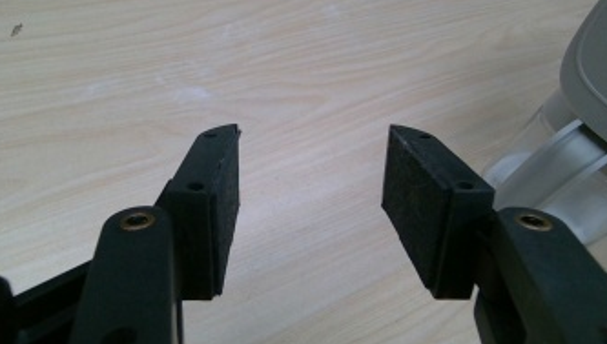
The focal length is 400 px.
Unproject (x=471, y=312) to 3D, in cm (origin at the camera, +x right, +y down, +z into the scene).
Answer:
(9.0, 7.5, 21.7)

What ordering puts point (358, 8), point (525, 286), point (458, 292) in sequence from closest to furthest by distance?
point (525, 286) → point (458, 292) → point (358, 8)

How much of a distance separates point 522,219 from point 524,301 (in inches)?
0.75

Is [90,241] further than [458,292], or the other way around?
[90,241]

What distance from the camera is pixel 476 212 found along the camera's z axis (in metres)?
0.081

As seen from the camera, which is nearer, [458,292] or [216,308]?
[458,292]

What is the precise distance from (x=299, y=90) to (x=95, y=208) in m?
0.162

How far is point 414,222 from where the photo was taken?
0.096 metres

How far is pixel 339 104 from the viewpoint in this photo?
29.7cm

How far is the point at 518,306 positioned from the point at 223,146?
0.228 feet

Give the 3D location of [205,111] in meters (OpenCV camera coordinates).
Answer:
(-0.068, -0.041, 0.268)

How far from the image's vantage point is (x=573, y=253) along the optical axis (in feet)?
0.218

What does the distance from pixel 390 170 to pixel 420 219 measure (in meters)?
0.025

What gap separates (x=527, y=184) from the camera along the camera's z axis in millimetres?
199

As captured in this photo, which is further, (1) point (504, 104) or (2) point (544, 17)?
(2) point (544, 17)

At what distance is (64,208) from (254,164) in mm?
109

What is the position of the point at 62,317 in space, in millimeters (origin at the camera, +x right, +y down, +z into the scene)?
(-39, 24, 64)

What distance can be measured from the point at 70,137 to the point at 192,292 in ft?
0.651

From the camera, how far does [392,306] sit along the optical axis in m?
0.212

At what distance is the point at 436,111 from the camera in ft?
1.022

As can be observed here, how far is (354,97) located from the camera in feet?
0.999

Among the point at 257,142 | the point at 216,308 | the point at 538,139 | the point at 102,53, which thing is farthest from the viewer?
the point at 102,53

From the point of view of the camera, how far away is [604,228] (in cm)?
21.4
